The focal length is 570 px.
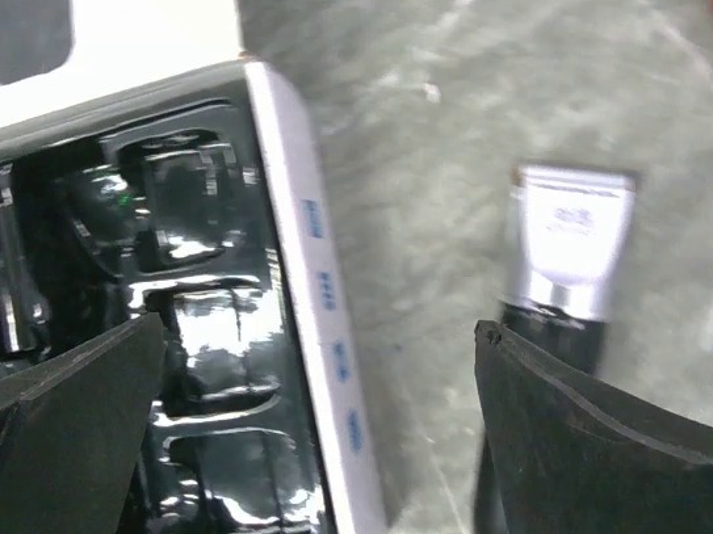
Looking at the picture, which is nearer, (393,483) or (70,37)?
(70,37)

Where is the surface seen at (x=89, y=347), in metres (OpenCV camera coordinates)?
(-0.055, 0.017, 0.116)

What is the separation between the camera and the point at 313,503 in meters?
0.214

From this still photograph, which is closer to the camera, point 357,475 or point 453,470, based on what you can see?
point 357,475

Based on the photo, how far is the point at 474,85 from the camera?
0.821ft

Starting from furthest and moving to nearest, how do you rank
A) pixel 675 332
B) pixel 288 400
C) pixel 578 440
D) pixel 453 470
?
pixel 453 470, pixel 675 332, pixel 288 400, pixel 578 440

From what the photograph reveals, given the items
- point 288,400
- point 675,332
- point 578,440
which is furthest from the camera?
point 675,332

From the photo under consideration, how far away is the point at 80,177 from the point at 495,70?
18.4 cm

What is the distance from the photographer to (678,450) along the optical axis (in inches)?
2.64

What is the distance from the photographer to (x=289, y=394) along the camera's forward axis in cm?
21.4

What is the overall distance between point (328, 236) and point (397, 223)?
0.032m

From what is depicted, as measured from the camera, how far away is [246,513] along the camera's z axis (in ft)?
0.734

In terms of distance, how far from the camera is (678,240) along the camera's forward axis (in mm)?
237

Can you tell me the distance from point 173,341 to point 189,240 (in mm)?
41

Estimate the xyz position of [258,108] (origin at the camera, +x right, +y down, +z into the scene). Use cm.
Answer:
(-3.6, -5.8, 20.7)

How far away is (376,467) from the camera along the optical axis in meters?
0.263

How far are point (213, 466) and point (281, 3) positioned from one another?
0.209 m

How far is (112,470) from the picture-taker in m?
0.116

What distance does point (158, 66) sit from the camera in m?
0.215

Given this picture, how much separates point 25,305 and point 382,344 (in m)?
0.159

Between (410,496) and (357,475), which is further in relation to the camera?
(410,496)

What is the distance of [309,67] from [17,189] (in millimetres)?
141

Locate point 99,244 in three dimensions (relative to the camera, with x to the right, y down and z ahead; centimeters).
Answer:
(-11.0, -1.0, 23.9)
